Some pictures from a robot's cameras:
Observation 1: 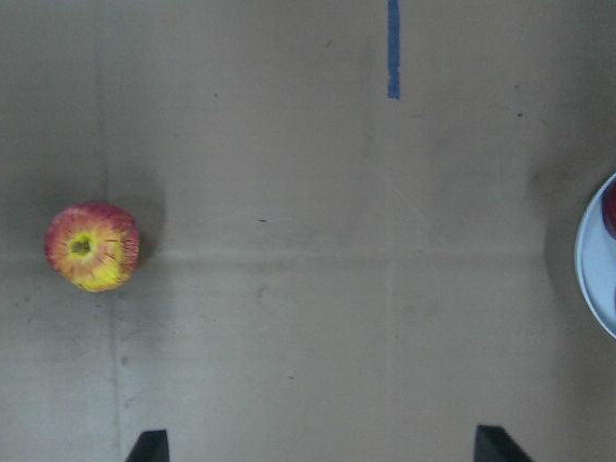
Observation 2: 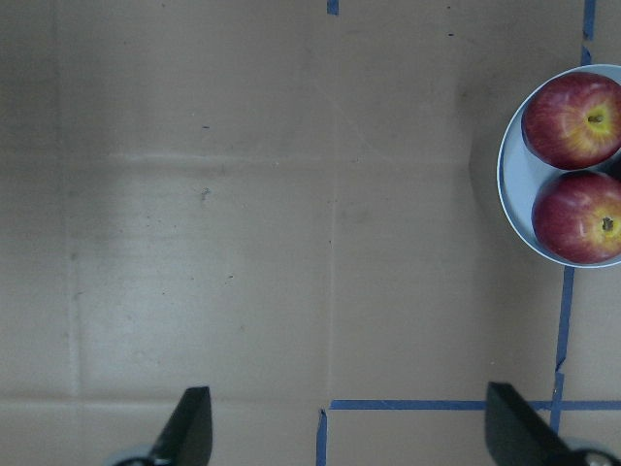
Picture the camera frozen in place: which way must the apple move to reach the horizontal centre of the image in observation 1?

Right.

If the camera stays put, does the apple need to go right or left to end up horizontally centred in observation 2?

Left.

